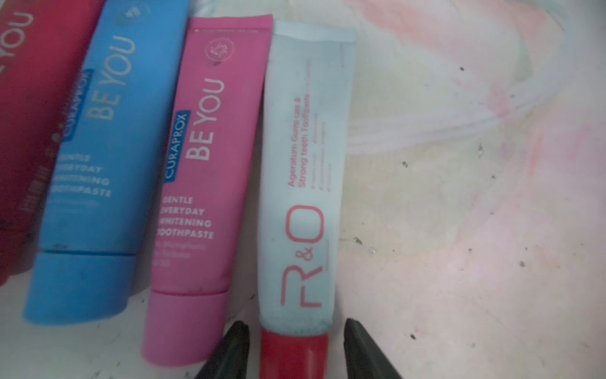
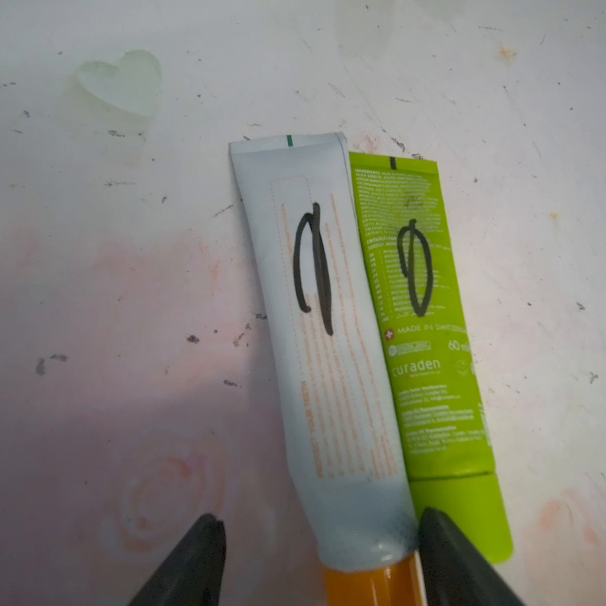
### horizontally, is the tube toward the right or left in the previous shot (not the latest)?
Left.

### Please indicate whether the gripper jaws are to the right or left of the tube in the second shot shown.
Left.

